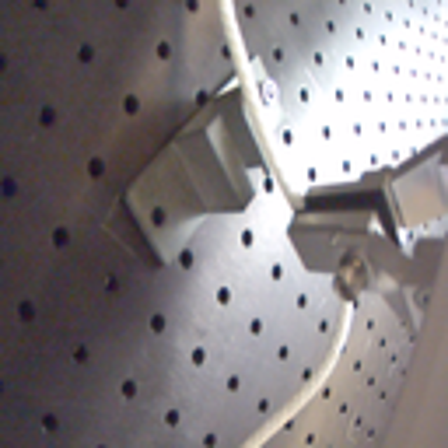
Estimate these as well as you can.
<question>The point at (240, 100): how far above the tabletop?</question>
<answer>0.028 metres.</answer>
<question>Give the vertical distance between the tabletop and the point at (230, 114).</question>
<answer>0.019 metres.</answer>
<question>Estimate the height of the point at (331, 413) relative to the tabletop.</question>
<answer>0.000 metres.</answer>
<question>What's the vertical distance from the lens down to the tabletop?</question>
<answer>0.137 metres.</answer>
